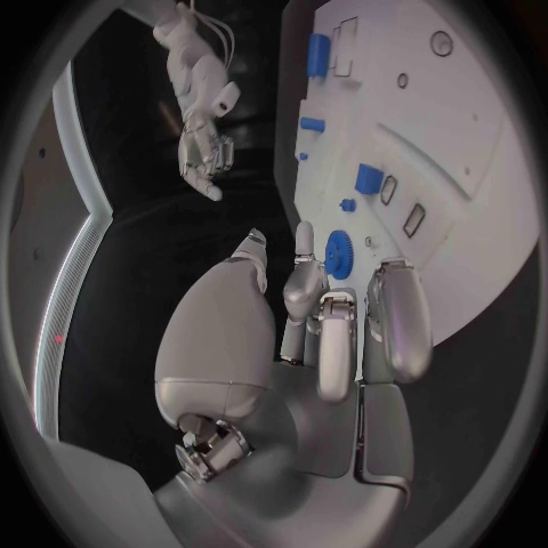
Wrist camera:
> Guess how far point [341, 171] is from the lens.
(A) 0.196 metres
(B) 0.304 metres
A
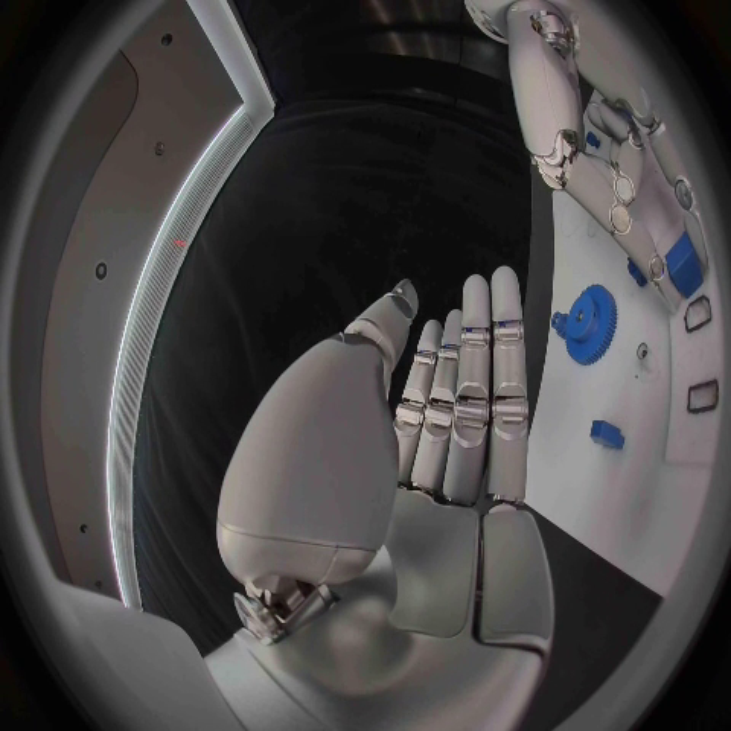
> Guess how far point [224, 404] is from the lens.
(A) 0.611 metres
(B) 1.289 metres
A
